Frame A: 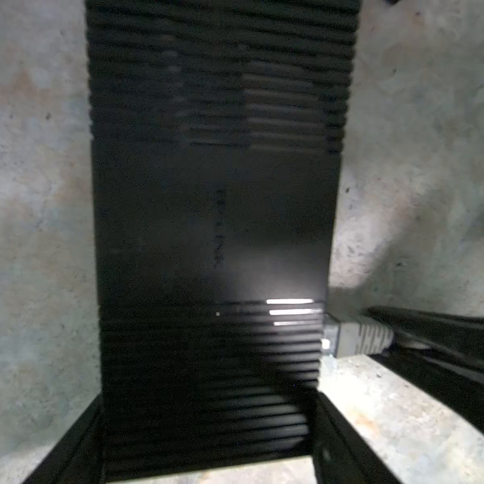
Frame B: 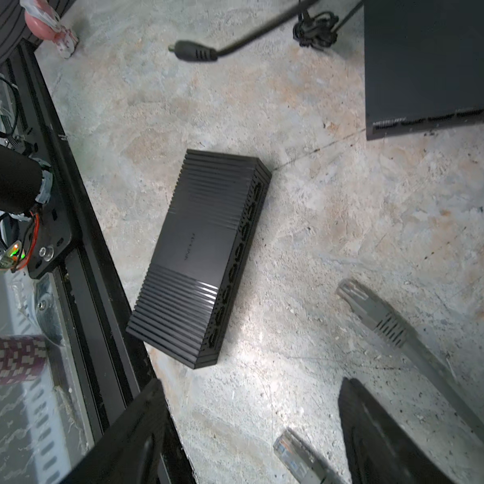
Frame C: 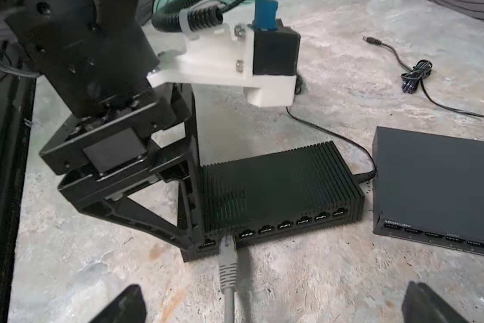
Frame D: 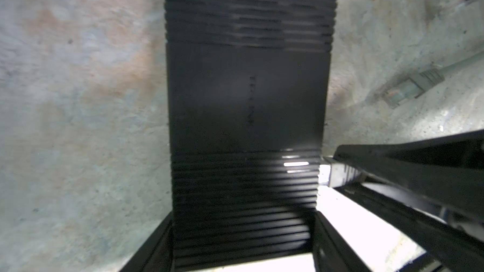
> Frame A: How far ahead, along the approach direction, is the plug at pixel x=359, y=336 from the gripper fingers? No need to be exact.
10 mm
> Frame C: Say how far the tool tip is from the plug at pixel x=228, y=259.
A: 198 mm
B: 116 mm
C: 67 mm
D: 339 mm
B: 116 mm
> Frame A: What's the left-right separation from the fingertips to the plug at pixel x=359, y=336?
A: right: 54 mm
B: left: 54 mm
A: right: 54 mm
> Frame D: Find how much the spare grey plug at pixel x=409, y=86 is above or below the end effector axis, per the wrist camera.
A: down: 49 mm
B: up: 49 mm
B: up: 49 mm
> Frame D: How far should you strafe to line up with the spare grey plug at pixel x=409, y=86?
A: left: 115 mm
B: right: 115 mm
B: right: 115 mm
